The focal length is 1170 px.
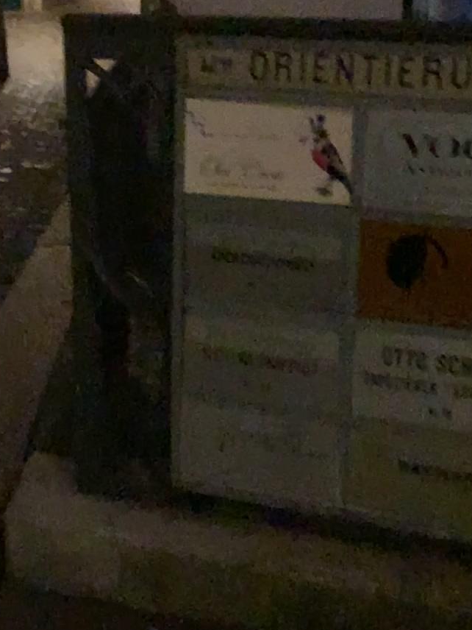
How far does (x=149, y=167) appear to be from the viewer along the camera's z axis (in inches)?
116

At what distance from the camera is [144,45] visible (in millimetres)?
2196

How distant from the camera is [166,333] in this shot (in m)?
2.39

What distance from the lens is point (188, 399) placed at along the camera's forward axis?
7.67 ft

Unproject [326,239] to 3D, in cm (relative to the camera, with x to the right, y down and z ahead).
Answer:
(16, -14, 215)

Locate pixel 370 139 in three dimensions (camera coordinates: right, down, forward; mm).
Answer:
(236, -308, 2065)

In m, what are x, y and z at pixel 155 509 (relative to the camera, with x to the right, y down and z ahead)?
(-0.17, 0.41, 2.45)

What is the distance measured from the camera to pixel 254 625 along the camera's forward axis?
2.29m

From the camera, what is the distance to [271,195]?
2157 millimetres

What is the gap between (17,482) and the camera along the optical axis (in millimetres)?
2683

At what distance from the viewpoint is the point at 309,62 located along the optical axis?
2.06 meters

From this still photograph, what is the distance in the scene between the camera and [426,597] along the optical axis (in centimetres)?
221

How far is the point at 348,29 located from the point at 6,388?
1.99 meters
